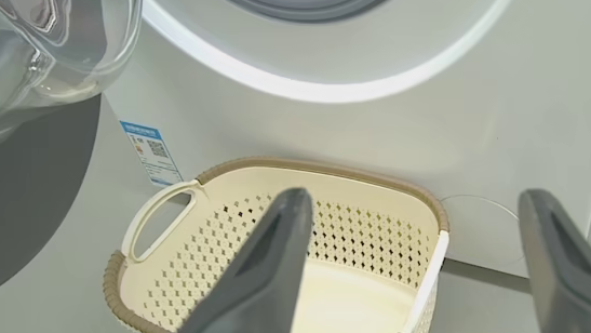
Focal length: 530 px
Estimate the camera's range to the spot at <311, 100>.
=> 497 mm
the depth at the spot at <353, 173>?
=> 521 mm
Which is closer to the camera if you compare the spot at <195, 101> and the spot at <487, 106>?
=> the spot at <487, 106>
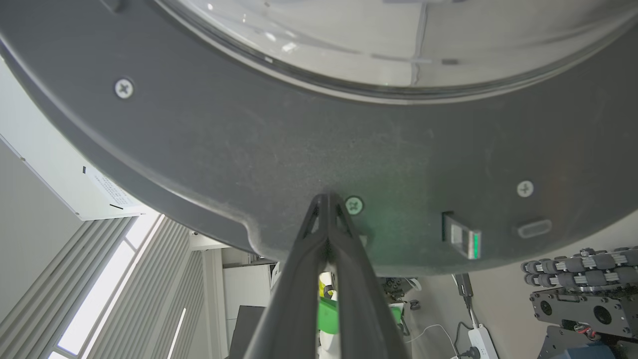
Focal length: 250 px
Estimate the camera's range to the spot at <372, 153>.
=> 116 mm
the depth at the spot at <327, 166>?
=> 117 mm
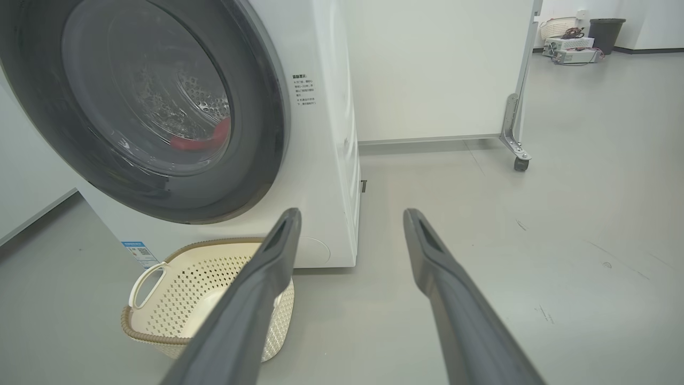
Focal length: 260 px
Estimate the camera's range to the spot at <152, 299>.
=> 474 mm
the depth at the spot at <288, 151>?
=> 429 mm
